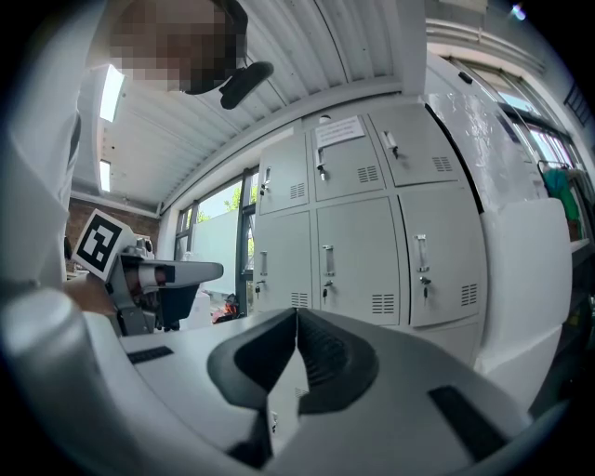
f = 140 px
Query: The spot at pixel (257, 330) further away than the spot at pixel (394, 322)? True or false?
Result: false
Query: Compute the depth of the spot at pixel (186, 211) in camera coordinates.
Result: 288.5 centimeters
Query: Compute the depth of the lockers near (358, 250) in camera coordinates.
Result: 44.0 centimeters
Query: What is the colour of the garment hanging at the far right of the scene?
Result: The garment hanging at the far right is green.
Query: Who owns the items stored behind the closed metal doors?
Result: The photo does not show who owns anything stored behind those doors.
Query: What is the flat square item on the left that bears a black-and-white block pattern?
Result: A fiducial marker.
